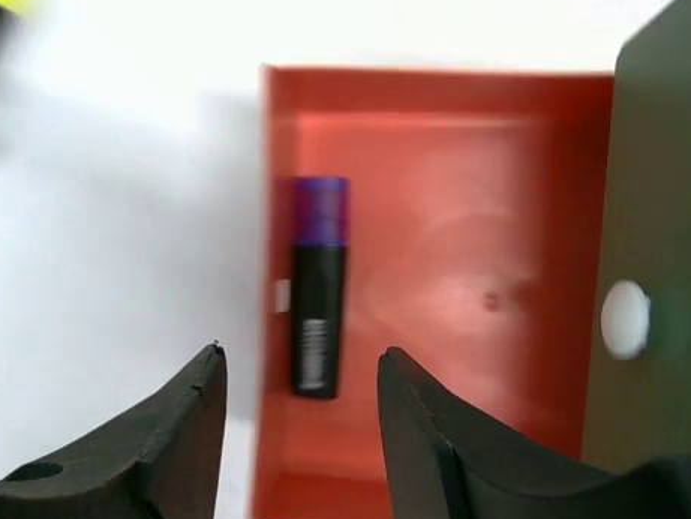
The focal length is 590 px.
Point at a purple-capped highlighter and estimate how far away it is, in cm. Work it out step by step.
Location: (321, 204)
Edge pixels: (315, 396), (322, 177)
Apparent size = √((322 - 315)² + (396 - 177)²) = 219 px
Real size ≈ 10.3 cm
Depth = focal length × real size / apparent size = 590 × 10.3 / 219 = 27.7 cm
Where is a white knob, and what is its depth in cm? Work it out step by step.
Location: (624, 320)
Edge pixels: (625, 281), (625, 359)
Apparent size = 359 - 281 = 78 px
Real size ≈ 2.2 cm
Depth = focal length × real size / apparent size = 590 × 2.2 / 78 = 16.6 cm
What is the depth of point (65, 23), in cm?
36.6
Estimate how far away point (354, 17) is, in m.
0.36
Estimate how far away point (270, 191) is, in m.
0.24
